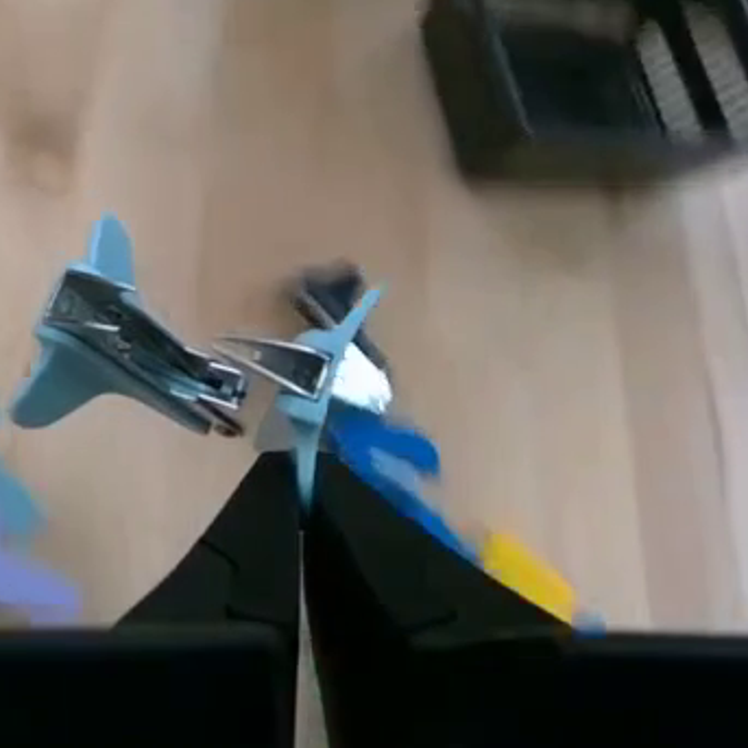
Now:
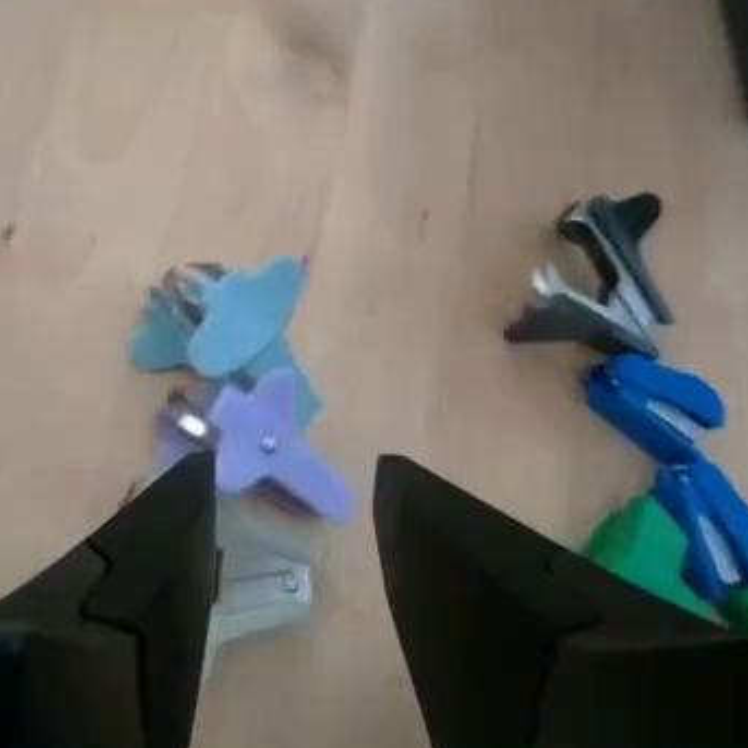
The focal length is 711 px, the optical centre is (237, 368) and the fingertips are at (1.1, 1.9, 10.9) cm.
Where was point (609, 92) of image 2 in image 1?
[332, 160]
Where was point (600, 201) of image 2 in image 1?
[314, 283]
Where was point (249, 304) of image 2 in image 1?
out of view
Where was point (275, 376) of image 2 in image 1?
out of view
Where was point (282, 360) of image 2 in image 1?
out of view
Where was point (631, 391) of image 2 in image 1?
[353, 454]
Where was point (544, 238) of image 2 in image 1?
[275, 310]
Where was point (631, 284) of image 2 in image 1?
[354, 348]
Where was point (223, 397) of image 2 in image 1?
out of view
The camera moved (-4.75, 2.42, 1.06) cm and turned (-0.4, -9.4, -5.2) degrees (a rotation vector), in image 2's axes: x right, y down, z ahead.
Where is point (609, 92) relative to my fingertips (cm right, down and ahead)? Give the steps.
In image 1: (332, 160)
Lens distortion: small
Corrected for the turn = (332, 160) rotated by (0.4, 9.4, 5.2) degrees = (475, 162)
Shift in x = 475 - 609 = -134 px
Pixels from centre = 475 - 237 = 238 px
Depth = (focal length * move right - pixels from centre * move ahead) / shift = (711 * (-4.75) - 238 * 1.06) / (-134) = (-3377.25 - 252.28) / (-134) = -3629.53 / (-134) = 27.1 cm
Right of the camera ~ 14.4 cm
Down from the camera ~ -10.6 cm
Offset = (right, down, depth) - fingertips = (14.4, -10.6, 27.1) - (1.1, 1.9, 10.9) = (13.3, -12.5, 16.2) cm
Between the fingers? no
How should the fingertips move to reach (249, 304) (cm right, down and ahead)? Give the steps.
In image 1: out of view, so can't triangulate
Depth by eye ~ 16.8 cm
Right of the camera = (x - centre x) * depth / focal length = (249 - 237) * 16.8 / 711 = 0.3 cm
Down from the camera = (y - centre y) * depth / focal length = (304 - 368) * 16.8 / 711 = -1.5 cm
Offset = (right, down, depth) - fingertips = (0.3, -1.5, 16.8) - (1.1, 1.9, 10.9) = (-0.8, -3.4, 5.9) cm
Between the fingers? no
